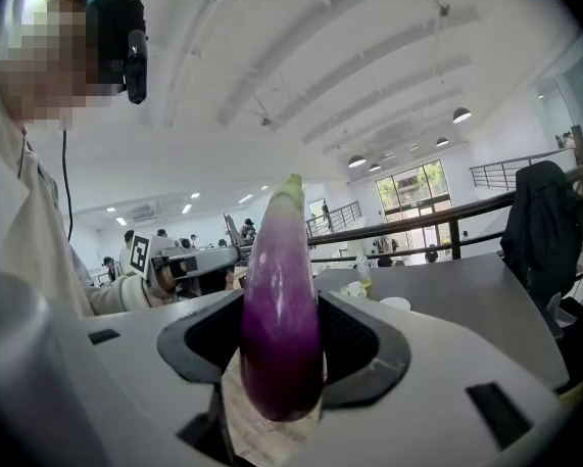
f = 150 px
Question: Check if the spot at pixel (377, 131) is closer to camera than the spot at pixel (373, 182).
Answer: yep

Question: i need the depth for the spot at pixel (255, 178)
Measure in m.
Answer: 3.43m

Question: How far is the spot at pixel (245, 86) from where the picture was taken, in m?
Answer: 1.93m

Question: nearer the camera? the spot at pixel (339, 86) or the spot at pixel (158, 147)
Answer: the spot at pixel (158, 147)

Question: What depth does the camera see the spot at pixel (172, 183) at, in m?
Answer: 2.16m

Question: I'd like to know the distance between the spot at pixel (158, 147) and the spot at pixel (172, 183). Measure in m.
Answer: 0.74m

